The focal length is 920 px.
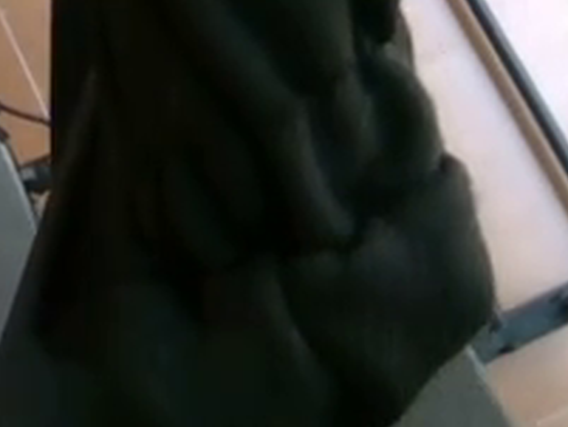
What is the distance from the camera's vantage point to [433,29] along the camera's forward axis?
118.3cm

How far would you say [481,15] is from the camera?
46.41 inches

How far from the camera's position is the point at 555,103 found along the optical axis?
118.0 cm

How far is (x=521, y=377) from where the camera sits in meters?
1.157

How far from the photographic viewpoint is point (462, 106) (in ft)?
3.853

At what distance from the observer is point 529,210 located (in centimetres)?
116.9

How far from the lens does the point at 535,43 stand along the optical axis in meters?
1.185
